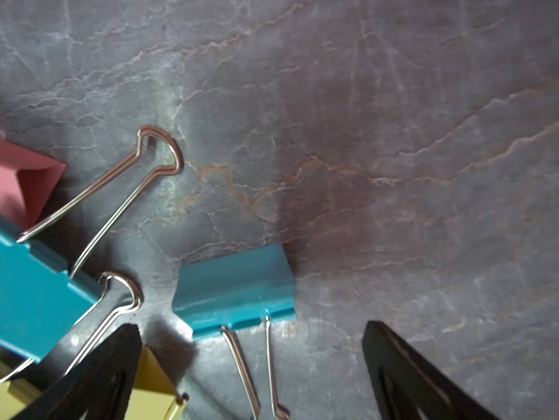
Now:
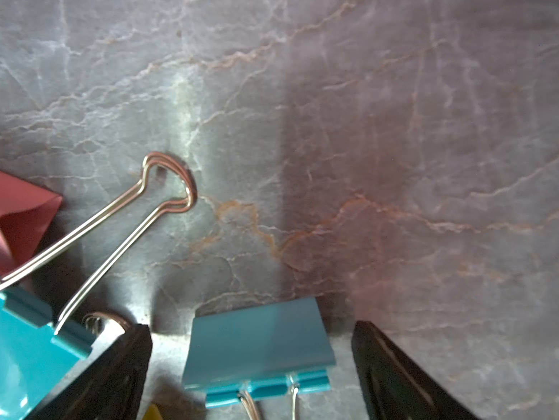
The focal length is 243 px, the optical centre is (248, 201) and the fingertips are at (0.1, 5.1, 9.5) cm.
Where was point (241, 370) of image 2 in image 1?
[222, 306]
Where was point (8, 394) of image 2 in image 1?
[33, 331]
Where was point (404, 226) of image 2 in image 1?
[350, 181]
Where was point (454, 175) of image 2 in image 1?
[386, 139]
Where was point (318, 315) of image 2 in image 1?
[285, 259]
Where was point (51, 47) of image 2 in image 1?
[56, 37]
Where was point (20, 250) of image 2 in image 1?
[32, 209]
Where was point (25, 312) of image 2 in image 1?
[46, 260]
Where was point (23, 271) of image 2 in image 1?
[40, 226]
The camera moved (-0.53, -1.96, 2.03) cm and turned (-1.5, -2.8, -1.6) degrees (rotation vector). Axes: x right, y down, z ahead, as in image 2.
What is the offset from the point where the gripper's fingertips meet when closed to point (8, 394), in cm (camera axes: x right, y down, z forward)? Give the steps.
In image 1: (33, 331)
Lens distortion: small
With the camera's turn undone = (33, 331) rotated by (1.5, 2.8, 1.6) degrees = (53, 312)
Shift in y = 312 − 394 = -82 px
Pixels from centre = 312 − 201 = 111 px
Depth = (focal length × move down − pixels from centre × move ahead) / shift = (243 × (-1.96) − 111 × 2.03) / (-82) = (-476.28 − 225.33) / (-82) = -701.61 / (-82) = 8.6 cm
Right of the camera ≈ -8.5 cm
Down from the camera ≈ 6.4 cm
From the fingertips = (right, down, depth) − fingertips = (-8.5, 6.4, 8.6) − (0.1, 5.1, 9.5) = (-8.6, 1.3, -0.9) cm
Between the fingers? no
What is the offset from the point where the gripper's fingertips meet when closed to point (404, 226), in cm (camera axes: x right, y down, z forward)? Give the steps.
In image 1: (350, 181)
Lens distortion: small
With the camera's turn undone = (350, 181) rotated by (1.5, 2.8, 1.6) degrees = (365, 177)
Shift in y = 177 − 226 = -49 px
Pixels from centre = 177 − 201 = -24 px
Depth = (focal length × move down − pixels from centre × move ahead) / shift = (243 × (-1.96) − (-24) × 2.03) / (-49) = (-476.28 − (-48.72)) / (-49) = -427.56 / (-49) = 8.7 cm
Right of the camera = (x − centre x) × depth / focal length = (404 − 248) × 8.7 / 243 = 5.6 cm
Down from the camera = (y − centre y) × depth / focal length = (226 − 201) × 8.7 / 243 = 0.9 cm
From the fingertips = (right, down, depth) − fingertips = (5.6, 0.9, 8.7) − (0.1, 5.1, 9.5) = (5.5, -4.2, -0.8) cm
Between the fingers? no
